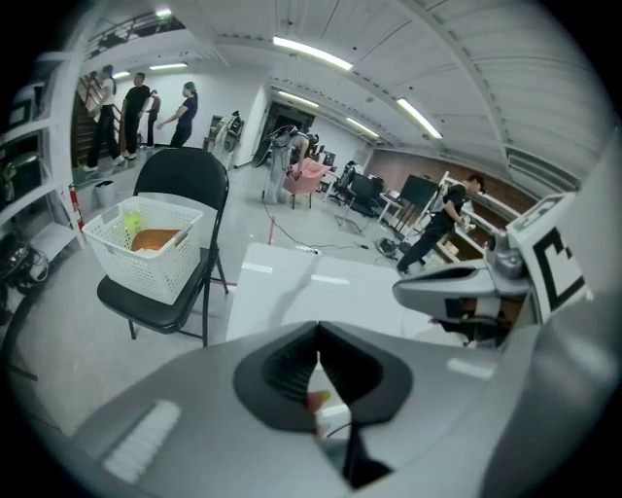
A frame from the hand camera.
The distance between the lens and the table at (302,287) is 57 cm.
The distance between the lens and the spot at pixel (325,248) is 177 cm.
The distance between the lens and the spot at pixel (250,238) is 139 cm.
